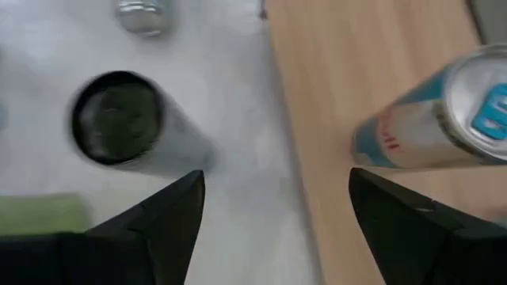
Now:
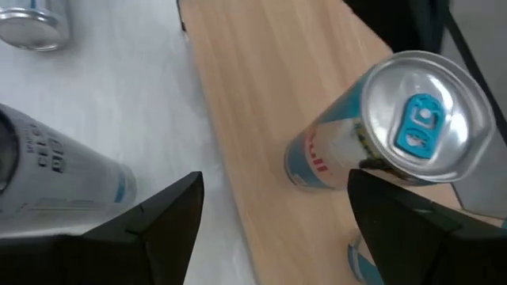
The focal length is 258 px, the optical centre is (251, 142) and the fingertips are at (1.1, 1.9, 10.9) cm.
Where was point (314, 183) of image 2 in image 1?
[381, 162]
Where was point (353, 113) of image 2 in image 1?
[435, 96]
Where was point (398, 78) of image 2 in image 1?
[484, 69]
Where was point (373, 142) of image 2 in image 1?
[452, 123]
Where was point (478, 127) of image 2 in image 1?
out of view
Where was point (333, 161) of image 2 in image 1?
[406, 139]
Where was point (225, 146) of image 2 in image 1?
[295, 127]
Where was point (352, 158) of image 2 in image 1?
[427, 136]
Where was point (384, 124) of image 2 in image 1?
[464, 109]
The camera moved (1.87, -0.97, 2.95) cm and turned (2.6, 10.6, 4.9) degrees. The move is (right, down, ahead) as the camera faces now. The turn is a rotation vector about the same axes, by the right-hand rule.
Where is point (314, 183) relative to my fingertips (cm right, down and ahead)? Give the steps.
Same point in image 1: (381, 162)
Lens distortion: small
With the camera's turn undone = (381, 162) rotated by (-2.6, -10.6, -4.9) degrees = (328, 164)
Shift in y = 164 - 183 = -19 px
Pixels from centre = 164 - 142 = 22 px
Depth = (focal length * move down - pixels from centre * move ahead) / shift = (258 * (-0.97) - 22 * 2.95) / (-19) = (-250.26 - 64.9) / (-19) = -315.16 / (-19) = 16.6 cm
Right of the camera = (x - centre x) * depth / focal length = (314 - 251) * 16.6 / 258 = 4.1 cm
Down from the camera = (y - centre y) * depth / focal length = (183 - 142) * 16.6 / 258 = 2.6 cm
Offset = (right, down, depth) - fingertips = (4.1, 2.6, 16.6) - (1.1, 1.9, 10.9) = (3.0, 0.7, 5.7) cm
Between the fingers? no
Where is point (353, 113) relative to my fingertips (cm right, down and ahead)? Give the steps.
Same point in image 1: (435, 96)
Lens distortion: small, but the parallax is too slight for a reliable depth
Depth: about 10.6 cm
Right of the camera = (x - centre x) * depth / focal length = (353 - 251) * 10.6 / 258 = 4.2 cm
Down from the camera = (y - centre y) * depth / focal length = (113 - 142) * 10.6 / 258 = -1.2 cm
Offset = (right, down, depth) - fingertips = (4.2, -1.2, 10.6) - (1.1, 1.9, 10.9) = (3.1, -3.1, -0.3) cm
Between the fingers? no
